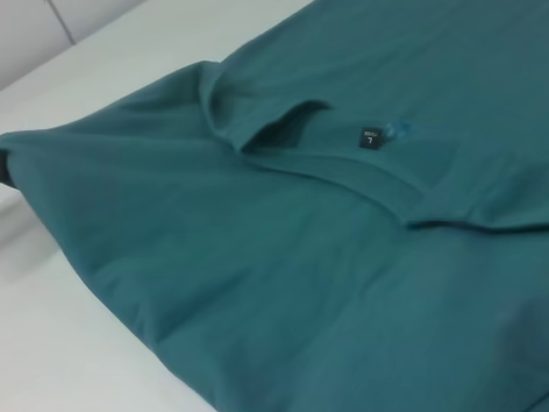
Taking 0.9 metres as the threshold, is the spot at (407, 173) beyond it from the camera? Answer yes or no.
Answer: no
Taking 0.3 metres as the threshold, is the spot at (237, 139) beyond it from the camera? Answer yes or no.
Answer: yes
Taking 0.6 metres as the threshold, is the spot at (286, 396) beyond it from the camera? Answer yes or no.
Answer: no
Taking 0.6 metres as the threshold, is the spot at (85, 292) beyond it from the camera? Answer yes or no.
Answer: no
